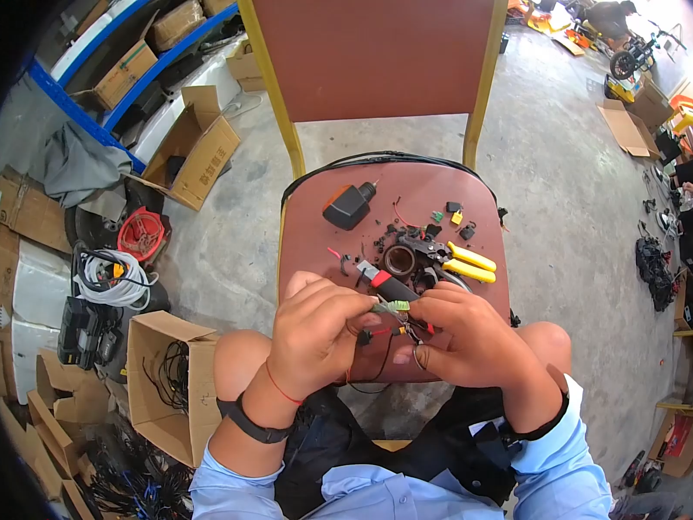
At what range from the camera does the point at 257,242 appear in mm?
954

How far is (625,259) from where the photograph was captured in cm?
70.7

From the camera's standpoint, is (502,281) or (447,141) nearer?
(502,281)

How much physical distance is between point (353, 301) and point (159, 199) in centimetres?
128.3

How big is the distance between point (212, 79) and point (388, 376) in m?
1.43

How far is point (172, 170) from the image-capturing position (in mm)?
1015

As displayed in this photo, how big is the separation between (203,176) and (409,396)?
1.15 m

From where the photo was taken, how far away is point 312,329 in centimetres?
19.4

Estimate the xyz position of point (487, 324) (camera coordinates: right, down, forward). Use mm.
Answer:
(120, 56, 201)

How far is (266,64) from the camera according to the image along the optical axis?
0.33 metres

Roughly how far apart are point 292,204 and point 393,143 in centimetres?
68.3

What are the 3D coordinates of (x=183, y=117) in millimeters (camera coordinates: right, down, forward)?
(-761, -642, 916)

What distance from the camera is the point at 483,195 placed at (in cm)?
41.8

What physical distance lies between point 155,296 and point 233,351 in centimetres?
74.6

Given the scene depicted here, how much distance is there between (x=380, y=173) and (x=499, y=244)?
24.5 centimetres

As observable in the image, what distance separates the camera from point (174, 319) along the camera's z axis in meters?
0.73

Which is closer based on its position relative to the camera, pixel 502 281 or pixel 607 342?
pixel 502 281

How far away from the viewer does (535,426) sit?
0.19m

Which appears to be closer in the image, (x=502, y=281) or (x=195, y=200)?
(x=502, y=281)

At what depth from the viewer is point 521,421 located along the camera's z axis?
0.20 meters

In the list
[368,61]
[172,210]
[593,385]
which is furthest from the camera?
[172,210]

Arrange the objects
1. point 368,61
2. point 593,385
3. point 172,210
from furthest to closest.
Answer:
point 172,210
point 593,385
point 368,61

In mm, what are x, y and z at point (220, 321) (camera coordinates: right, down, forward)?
(-475, 225, 895)
